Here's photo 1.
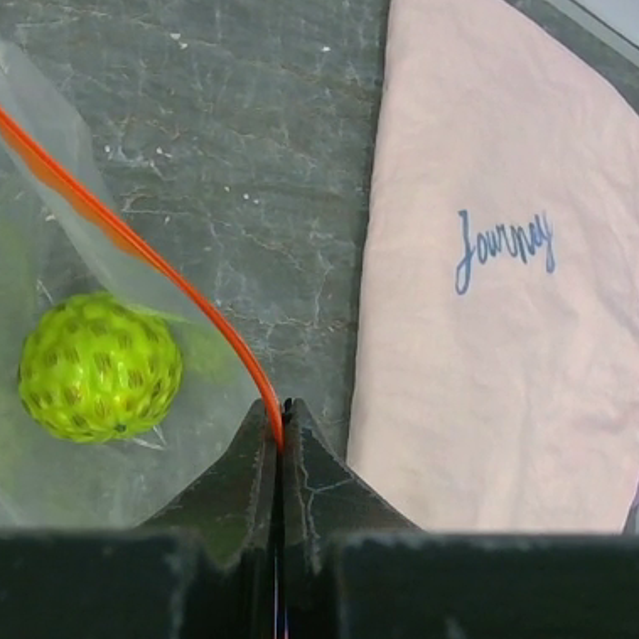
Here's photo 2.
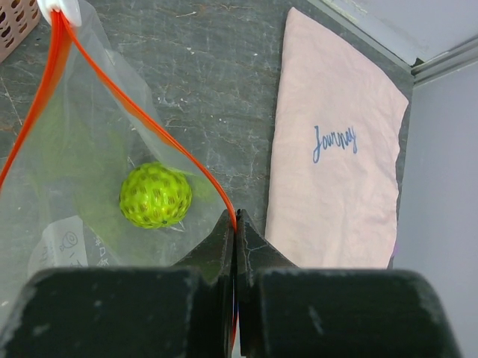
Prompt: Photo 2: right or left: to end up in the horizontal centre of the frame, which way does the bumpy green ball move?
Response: right

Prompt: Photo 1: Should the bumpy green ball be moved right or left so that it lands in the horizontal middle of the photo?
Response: right

